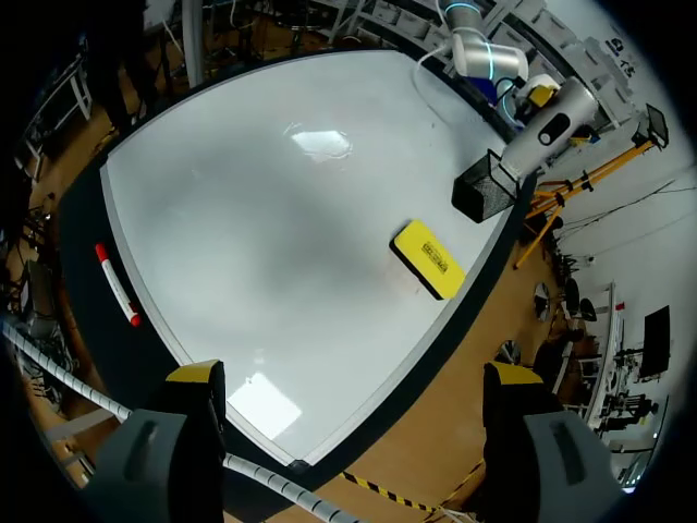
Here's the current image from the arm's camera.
### How far off is the spot at pixel (508, 227) from whoever took this picture? In cm, please.
41.0 centimetres

### The eraser seen at (427, 259) is further than the spot at pixel (344, 368) by how much? In cm, please.
3.7 centimetres

### Identify whichever of the spot at pixel (269, 354) and the spot at pixel (436, 328) lies farther from the camera.
the spot at pixel (436, 328)

### Find the depth of the spot at pixel (447, 236). In cm, please.
33.6 centimetres

### dist the eraser seen at (427, 259) to the spot at pixel (270, 243)? In cm, please.
19.2 centimetres

### please estimate depth for the spot at pixel (208, 184)
In cm, please.
24.3 centimetres

### From where this photo was taken, how far away is the spot at pixel (270, 243)? In cm, please.
25.3 centimetres

